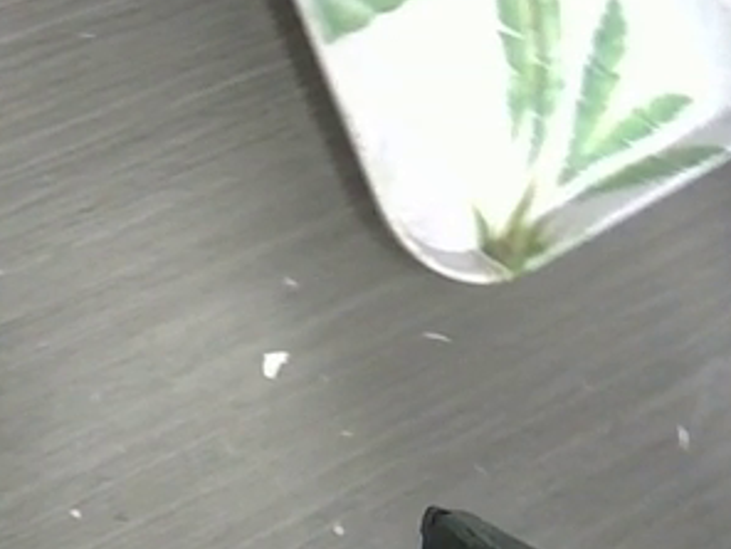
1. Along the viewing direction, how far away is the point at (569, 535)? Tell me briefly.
16.6 in or so.
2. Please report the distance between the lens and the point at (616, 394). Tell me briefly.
I'd estimate 17.2 in.
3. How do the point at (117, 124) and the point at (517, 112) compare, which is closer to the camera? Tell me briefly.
Closer: the point at (117, 124)
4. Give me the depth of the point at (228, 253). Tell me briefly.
Somewhere near 13.8 in.
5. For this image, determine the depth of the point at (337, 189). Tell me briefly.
Depth: 14.7 in.
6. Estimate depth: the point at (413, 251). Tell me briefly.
14.5 in.
